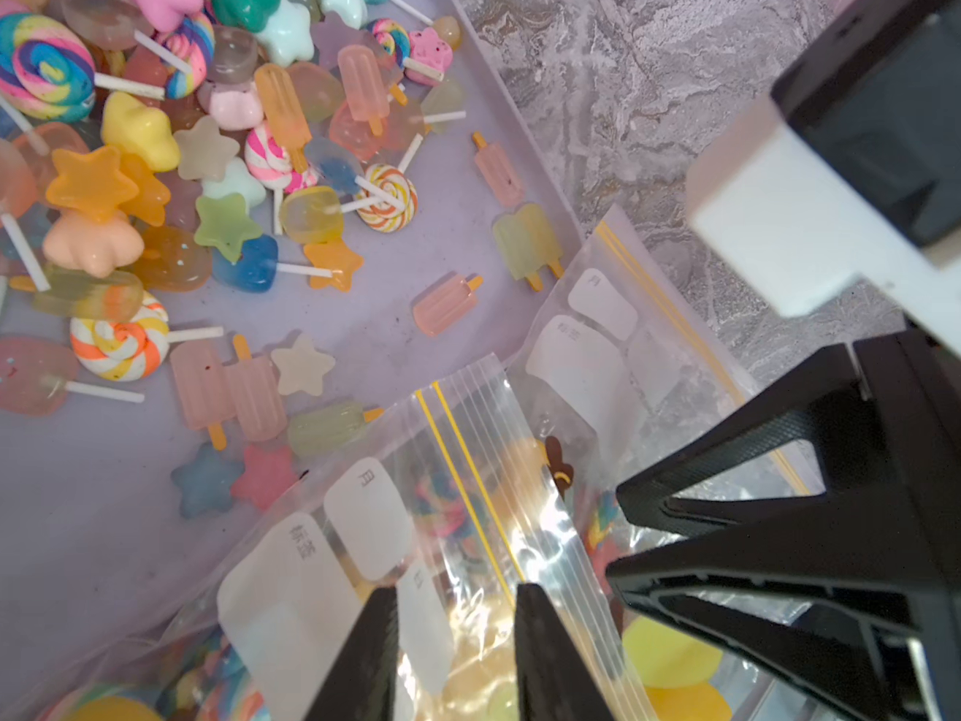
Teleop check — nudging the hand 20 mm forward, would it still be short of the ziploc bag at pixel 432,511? yes
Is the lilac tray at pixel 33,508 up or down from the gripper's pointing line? down
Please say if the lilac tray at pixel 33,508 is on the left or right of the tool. left
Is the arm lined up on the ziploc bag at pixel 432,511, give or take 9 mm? no
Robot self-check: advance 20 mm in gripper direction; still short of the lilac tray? yes
